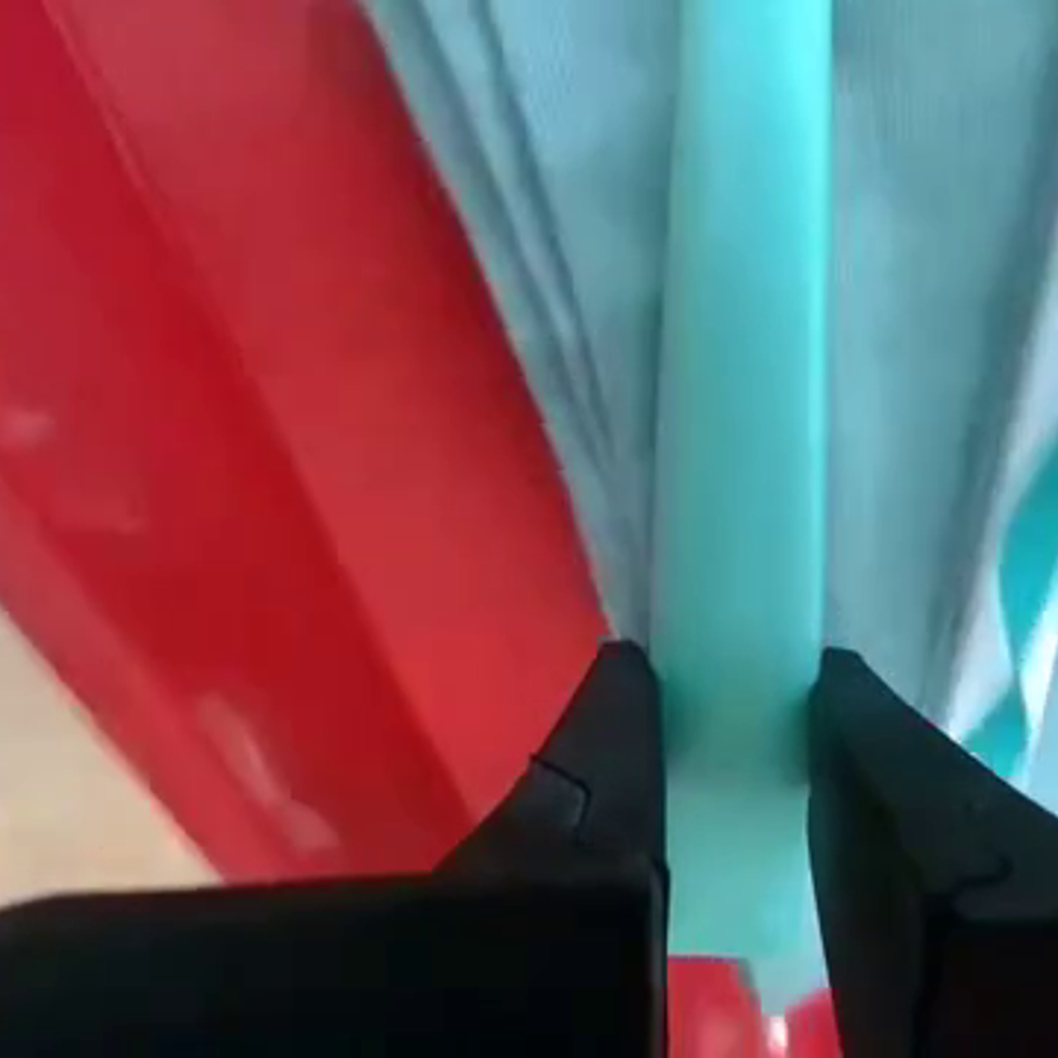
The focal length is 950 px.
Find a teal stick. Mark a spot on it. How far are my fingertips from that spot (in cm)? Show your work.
Where the fingertips would meet: at (761, 703), depth ≈ 11.0 cm
Teal stick: at (736, 642), depth ≈ 9.6 cm
Ahead = object depth - fingertip depth = 9.6 - 11.0 = -1.4 cm
Right of the fingertips ≈ -0.4 cm
Down from the fingertips ≈ -0.8 cm
Total distance = √(ahead² + right² + down²) = √((-1.4)² + (-0.4)² + (-0.8)²) = 1.7 cm
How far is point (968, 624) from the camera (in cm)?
11.3
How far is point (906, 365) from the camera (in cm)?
9.7
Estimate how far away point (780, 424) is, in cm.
9.2
